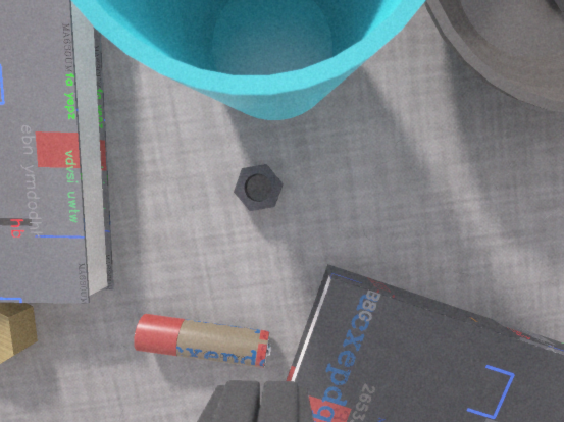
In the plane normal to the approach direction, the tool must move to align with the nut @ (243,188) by 0.011 m left and 0.053 m up.
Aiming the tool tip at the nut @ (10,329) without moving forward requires 0.098 m left and 0.001 m up.
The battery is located 0.059 m from the end effector's fingertips.
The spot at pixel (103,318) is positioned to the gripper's left.
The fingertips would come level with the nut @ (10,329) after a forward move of 0.052 m.
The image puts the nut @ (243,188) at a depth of 0.138 m.
